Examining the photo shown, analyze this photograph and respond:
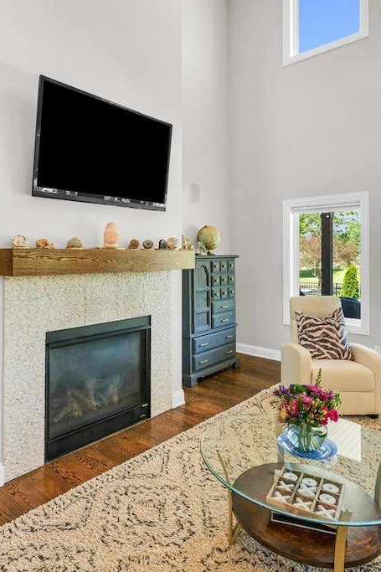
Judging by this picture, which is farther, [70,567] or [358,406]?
[358,406]

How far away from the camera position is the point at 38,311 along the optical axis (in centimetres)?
260

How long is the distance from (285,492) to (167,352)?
196cm

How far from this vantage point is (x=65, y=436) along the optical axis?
2.86 m

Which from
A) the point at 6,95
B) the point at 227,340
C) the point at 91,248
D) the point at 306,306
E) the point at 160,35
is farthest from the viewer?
the point at 227,340

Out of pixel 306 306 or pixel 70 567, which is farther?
pixel 306 306

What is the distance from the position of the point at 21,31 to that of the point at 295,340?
10.8 feet

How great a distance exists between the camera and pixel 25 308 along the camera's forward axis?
2.53 metres

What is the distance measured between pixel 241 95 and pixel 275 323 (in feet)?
10.4

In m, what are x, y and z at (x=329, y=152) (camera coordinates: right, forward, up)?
(1.64, 4.82, 1.58)

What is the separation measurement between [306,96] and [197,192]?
5.83 ft

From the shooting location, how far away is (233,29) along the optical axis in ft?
18.2

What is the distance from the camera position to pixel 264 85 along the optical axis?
209 inches

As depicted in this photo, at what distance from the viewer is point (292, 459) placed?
208cm

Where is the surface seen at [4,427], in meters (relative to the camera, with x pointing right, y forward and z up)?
(-1.12, 2.49, -0.84)

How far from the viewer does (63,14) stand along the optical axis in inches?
102

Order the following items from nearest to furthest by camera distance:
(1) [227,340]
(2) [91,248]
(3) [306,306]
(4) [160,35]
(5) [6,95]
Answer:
1. (5) [6,95]
2. (2) [91,248]
3. (4) [160,35]
4. (3) [306,306]
5. (1) [227,340]

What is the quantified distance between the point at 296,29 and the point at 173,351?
14.4 feet

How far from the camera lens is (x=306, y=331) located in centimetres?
385

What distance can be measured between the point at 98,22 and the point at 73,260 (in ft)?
5.90

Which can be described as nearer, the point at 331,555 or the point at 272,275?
the point at 331,555

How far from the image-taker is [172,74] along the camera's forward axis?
352cm

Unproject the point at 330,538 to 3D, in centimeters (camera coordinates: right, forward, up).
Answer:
(57, 182, -103)
